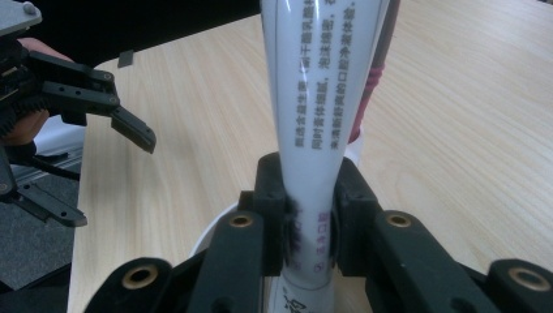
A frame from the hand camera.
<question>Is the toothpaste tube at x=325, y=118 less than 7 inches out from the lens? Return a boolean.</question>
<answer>true</answer>
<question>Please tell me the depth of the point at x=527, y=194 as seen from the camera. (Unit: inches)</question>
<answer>7.9 inches</answer>
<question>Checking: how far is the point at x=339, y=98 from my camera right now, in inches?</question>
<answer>2.6 inches</answer>
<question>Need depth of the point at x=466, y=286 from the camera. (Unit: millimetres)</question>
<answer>50 millimetres</answer>
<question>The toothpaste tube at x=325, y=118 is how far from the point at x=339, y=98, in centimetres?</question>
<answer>0.6 centimetres</answer>
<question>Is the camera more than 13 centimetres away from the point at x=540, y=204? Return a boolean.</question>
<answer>true</answer>
